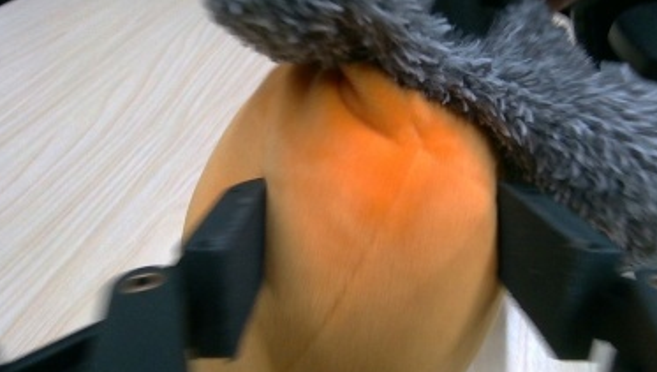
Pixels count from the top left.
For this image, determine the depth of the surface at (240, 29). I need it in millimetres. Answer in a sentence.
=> The surface at (240, 29) appears at a camera distance of 90 millimetres.
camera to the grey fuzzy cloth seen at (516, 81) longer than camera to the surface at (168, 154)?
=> No.
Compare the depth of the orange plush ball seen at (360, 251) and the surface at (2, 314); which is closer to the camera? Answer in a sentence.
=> Checking the orange plush ball seen at (360, 251) against the surface at (2, 314), the one with less depth is the orange plush ball seen at (360, 251).
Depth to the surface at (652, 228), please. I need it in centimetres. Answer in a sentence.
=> From the lens, the surface at (652, 228) is about 9.1 centimetres away.
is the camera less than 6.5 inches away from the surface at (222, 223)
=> Yes.
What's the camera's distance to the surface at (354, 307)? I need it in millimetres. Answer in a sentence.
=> The range from the camera to the surface at (354, 307) is 77 millimetres.
